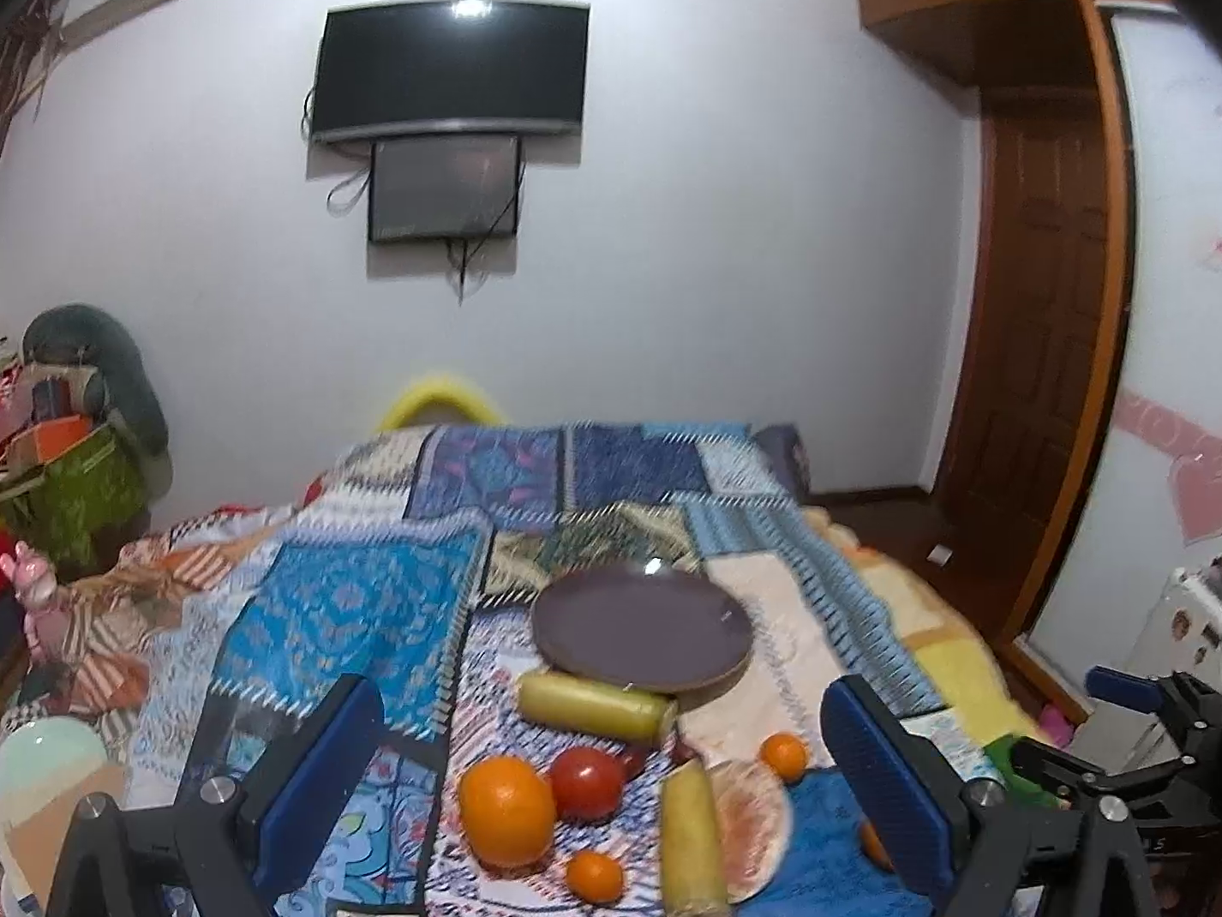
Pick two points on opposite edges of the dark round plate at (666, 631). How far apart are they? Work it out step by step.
Physical span ≈ 19.1 cm
Edge pixels: (534, 604), (751, 647)
Span in the image = √((751 - 534)² + (647 - 604)²) = 221 px
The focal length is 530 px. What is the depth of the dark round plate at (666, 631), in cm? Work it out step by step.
Depth = focal length · physical span / span in the image = 530 · 19.1 / 221 = 45.8 cm
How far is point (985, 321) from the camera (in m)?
1.634
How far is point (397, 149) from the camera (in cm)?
99.7
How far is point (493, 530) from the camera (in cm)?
59.5
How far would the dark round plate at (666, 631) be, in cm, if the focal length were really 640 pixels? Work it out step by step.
Depth = focal length · physical span / span in the image = 640 · 19.1 / 221 = 55.3 cm
